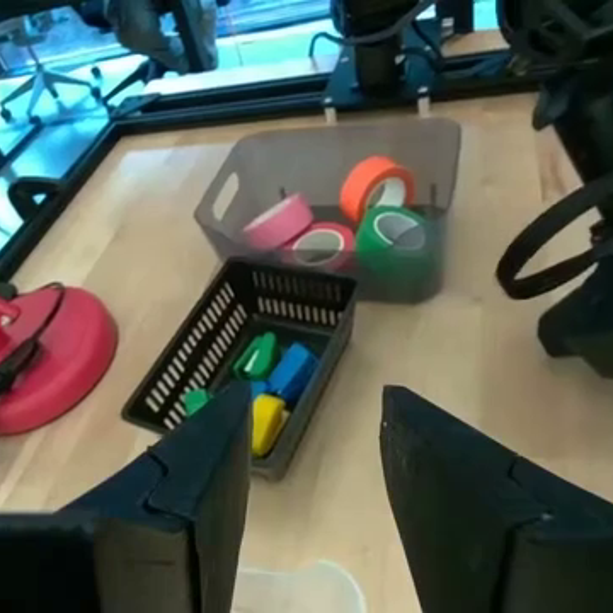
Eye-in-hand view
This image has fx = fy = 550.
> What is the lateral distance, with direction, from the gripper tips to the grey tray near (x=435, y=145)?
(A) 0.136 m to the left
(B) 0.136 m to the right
(B)
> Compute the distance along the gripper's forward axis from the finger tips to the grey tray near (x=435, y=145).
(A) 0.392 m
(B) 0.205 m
(A)
